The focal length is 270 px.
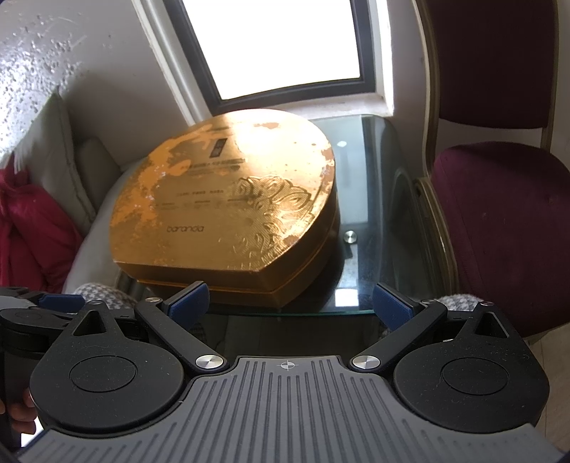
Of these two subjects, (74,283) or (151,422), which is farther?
(74,283)

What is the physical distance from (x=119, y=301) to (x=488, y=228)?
553mm

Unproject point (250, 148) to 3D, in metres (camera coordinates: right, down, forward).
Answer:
(-0.064, -0.127, 0.393)

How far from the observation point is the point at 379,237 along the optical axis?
0.394 meters

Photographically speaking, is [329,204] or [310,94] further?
[310,94]

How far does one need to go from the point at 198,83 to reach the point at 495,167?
76.1 centimetres

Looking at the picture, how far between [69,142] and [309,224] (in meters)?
0.722

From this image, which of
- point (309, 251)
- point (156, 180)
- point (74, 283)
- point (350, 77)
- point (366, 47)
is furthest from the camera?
point (350, 77)

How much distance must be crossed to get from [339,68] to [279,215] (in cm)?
53.9

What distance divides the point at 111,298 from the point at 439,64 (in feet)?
2.266

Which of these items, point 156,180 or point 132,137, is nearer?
point 156,180

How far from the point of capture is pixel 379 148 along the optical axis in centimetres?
53.3

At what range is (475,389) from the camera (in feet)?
0.137

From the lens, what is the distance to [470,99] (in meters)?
0.397

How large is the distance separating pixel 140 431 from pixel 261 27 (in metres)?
0.765

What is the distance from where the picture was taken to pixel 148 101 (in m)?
0.582

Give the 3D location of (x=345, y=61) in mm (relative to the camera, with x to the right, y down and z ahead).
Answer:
(142, -454, 599)

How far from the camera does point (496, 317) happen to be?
70 millimetres

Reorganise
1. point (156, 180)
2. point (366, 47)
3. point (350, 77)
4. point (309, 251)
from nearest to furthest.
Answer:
point (309, 251), point (156, 180), point (366, 47), point (350, 77)

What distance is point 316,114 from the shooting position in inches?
25.97

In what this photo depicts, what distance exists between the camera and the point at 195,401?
45 mm

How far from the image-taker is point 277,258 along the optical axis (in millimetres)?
283

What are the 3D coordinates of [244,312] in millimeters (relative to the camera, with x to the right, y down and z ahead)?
(-66, 113, 356)
